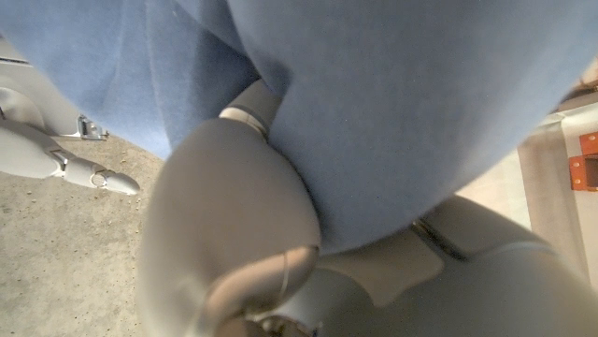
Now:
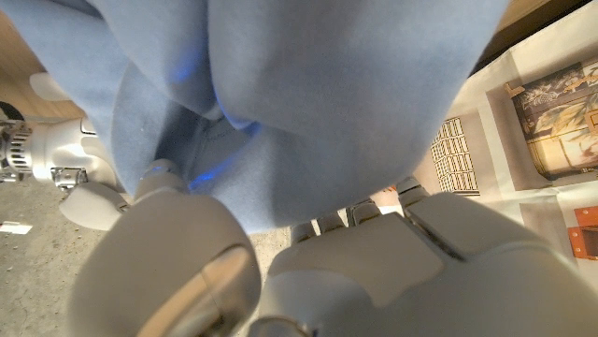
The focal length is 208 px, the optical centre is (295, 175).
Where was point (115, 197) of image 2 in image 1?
[43, 139]
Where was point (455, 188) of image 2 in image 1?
hidden
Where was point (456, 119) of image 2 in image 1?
hidden
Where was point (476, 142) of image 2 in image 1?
hidden
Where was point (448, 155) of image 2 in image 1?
hidden
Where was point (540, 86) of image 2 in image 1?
out of view
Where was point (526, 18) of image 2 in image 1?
out of view
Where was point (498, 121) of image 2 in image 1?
hidden
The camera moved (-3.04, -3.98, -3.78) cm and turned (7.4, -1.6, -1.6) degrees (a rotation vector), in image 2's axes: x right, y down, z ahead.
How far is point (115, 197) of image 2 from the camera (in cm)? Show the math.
Match in image 1: (43, 139)
Lens distortion: small
Without the rotation = (43, 139) rotated by (-7.4, 1.6, 1.6) degrees = (61, 160)
Shift in x = 61 - 115 = -54 px
Pixels from centre = 61 - 295 = -234 px
Depth = (focal length * move right - pixels from centre * move ahead) / shift = (208 * (-3.04) - (-234) * (-3.78)) / (-54) = (-632.32 - 884.52) / (-54) = -1516.84 / (-54) = 28.1 cm
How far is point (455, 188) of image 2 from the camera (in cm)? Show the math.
Match in image 1: hidden, so can't triangulate
Estimated depth: about 38.4 cm
